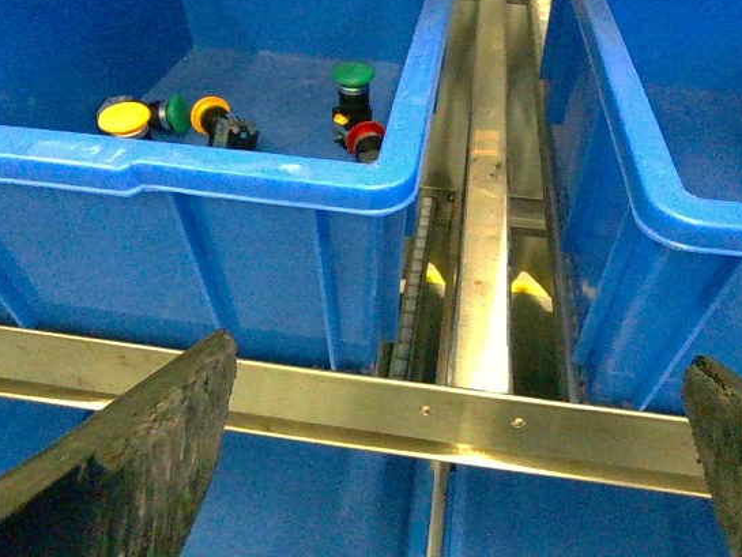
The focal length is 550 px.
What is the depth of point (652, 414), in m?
0.292
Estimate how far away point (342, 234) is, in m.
0.253
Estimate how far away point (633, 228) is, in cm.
25.5
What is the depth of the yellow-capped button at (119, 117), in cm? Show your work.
Actual span ≈ 4.6 cm
Edges: (97, 117), (151, 117)
Apparent span = 151 − 97 = 54 px
Depth = focal length × actual span ÷ apparent span = 550 × 4.6 ÷ 54 = 46.9 cm
